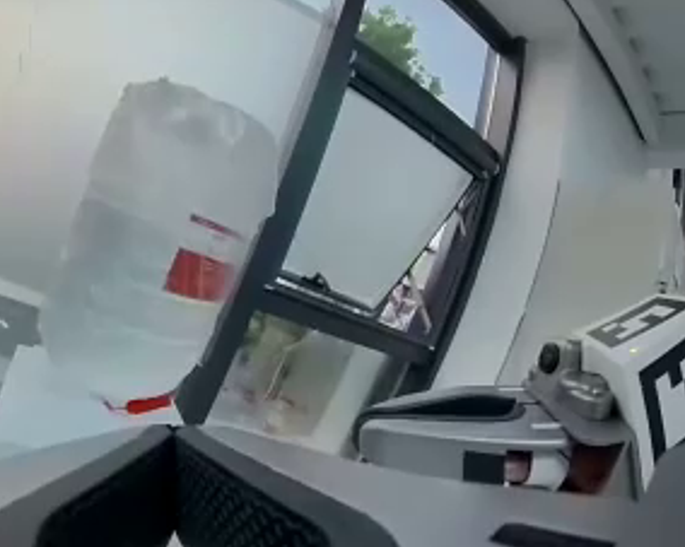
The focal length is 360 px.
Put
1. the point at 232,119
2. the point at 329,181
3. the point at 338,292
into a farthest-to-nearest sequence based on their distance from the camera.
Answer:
the point at 338,292 > the point at 329,181 > the point at 232,119

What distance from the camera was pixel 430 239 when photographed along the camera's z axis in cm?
170.0

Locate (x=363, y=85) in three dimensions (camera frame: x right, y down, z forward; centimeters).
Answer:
(10.5, -63.8, 122.0)

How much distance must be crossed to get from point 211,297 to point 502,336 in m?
1.30

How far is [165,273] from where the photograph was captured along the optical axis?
0.39 meters

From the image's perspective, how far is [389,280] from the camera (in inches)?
64.15

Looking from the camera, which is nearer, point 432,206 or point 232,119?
point 232,119

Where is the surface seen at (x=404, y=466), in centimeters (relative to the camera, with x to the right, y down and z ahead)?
(3.6, 9.7, 18.8)

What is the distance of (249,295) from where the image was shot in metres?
1.04

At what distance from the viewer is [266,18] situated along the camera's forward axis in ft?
3.34

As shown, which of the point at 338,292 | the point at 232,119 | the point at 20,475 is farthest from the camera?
the point at 338,292

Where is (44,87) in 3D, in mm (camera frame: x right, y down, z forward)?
(-755, -519, 669)

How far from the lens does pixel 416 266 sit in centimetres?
172.4

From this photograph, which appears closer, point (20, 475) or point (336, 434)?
point (20, 475)

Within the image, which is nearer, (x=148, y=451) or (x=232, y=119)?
(x=148, y=451)

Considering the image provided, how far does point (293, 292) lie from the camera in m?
1.18

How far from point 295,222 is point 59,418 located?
0.85 meters

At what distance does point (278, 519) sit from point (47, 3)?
1.23m

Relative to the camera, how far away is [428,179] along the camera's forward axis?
159.4 centimetres

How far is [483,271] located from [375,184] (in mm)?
600

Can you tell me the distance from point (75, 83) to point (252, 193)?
2.482 ft

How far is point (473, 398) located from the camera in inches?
9.13

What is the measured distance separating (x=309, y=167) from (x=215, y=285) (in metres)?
0.72
